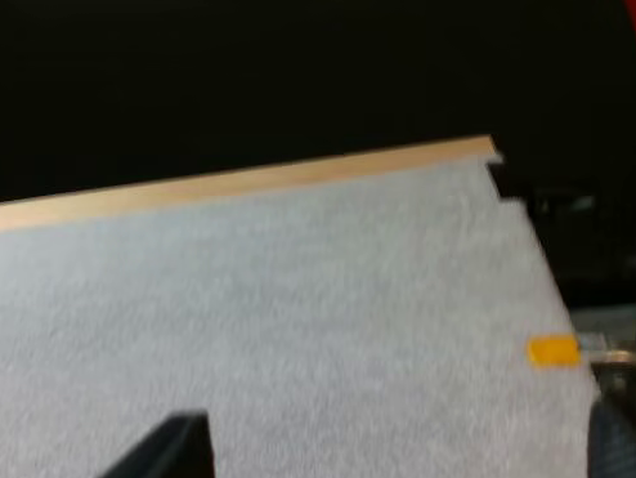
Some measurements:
Find the depth of point (81, 213). In inches, please. 29.3
Which is closer to where the photo was taken from, point (429, 41) or point (312, 211)? point (312, 211)
Which is closer to the camera if you compare point (399, 391) and point (32, 349)? point (399, 391)
For this image, determine the depth of point (340, 357). In inches, please. 20.7
Does the gap between the lens and point (383, 61) exceed 20 inches? Reply YES or NO. YES
dist point (32, 349) to point (429, 41)? In inches, please. 24.4
